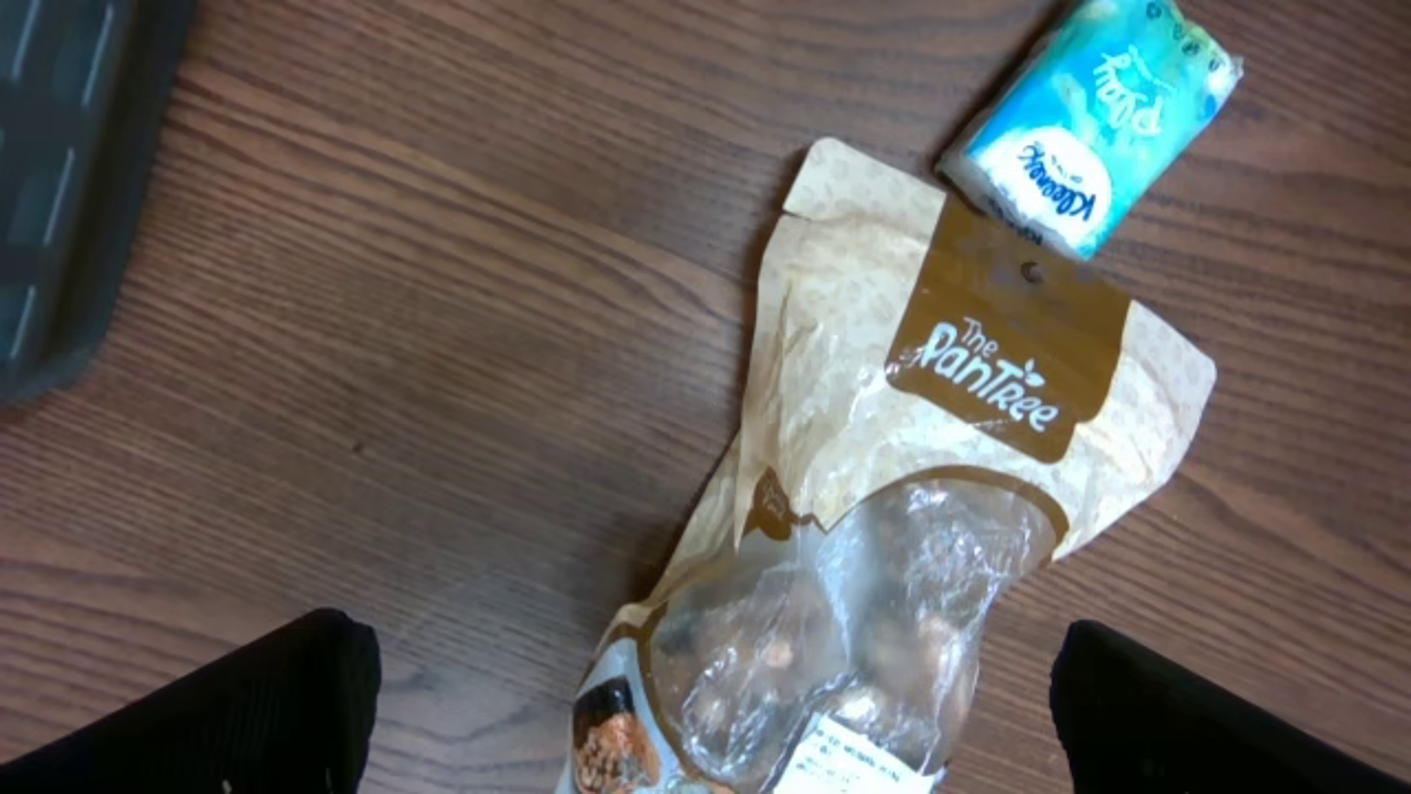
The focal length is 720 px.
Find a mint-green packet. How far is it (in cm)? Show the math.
Location: (1118, 91)
Edges: (1027, 61), (1159, 175)
Apparent size = sqrt((1159 - 1027)^2 + (175 - 61)^2) = 174 px
Actual size: about 5.2 cm
Distance = focal length * actual size / apparent size = 720 * 5.2 / 174 = 21.5 cm
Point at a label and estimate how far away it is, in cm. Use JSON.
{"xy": [1006, 345], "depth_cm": 20.4}
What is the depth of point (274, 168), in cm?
22.4
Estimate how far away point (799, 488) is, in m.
0.207
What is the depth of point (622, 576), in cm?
24.5
